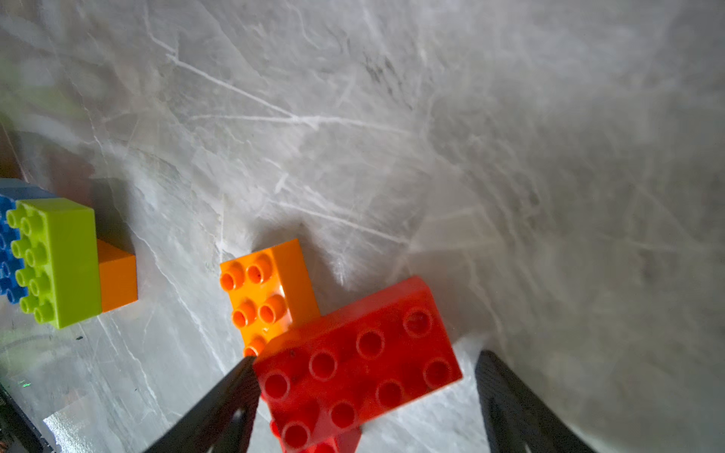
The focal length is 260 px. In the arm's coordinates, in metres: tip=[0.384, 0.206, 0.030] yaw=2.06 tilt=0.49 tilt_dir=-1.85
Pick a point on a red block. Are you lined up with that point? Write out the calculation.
Red block: at (368, 357)
Going straight down, the gripper lands at: (362, 370)
Gap right in the picture ≈ 0.008 m
Gap up in the picture ≈ 0.014 m
Picture right, in the arm's axes = (cos(yaw), sin(yaw)) = (cos(2.06), sin(2.06)) = (-0.470, 0.883)
Picture up, in the arm's axes = (-sin(yaw), cos(yaw)) = (-0.883, -0.470)
Move = gap right × picture right + gap up × picture up = 0.008 × (-0.470, 0.883) + 0.014 × (-0.883, -0.470) = (-0.016, 0.000) m
New position = tip + move = (0.384, 0.206) + (-0.016, 0.000) = (0.368, 0.206) m
Distance to move = √((-0.016)² + 0.000²) = 0.016 m
Lined up (within 0.02 m)? 0.016 < 0.02, so yes
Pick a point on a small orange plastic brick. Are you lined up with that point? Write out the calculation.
Small orange plastic brick: at (265, 282)
Going straight down, the gripper lands at: (362, 370)
Gap right in the picture ≈ -0.043 m
Gap up in the picture ≈ 0.026 m
Picture right, in the arm's axes = (cos(yaw), sin(yaw)) = (cos(2.06), sin(2.06)) = (-0.470, 0.883)
Picture up, in the arm's axes = (-sin(yaw), cos(yaw)) = (-0.883, -0.470)
Move = gap right × picture right + gap up × picture up = -0.043 × (-0.470, 0.883) + 0.026 × (-0.883, -0.470) = (-0.003, -0.050) m
New position = tip + move = (0.384, 0.206) + (-0.003, -0.050) = (0.381, 0.156) m
Distance to move = √((-0.003)² + (-0.050)²) = 0.050 m
Lined up (within 0.02 m)? 0.050 ≥ 0.02, so no
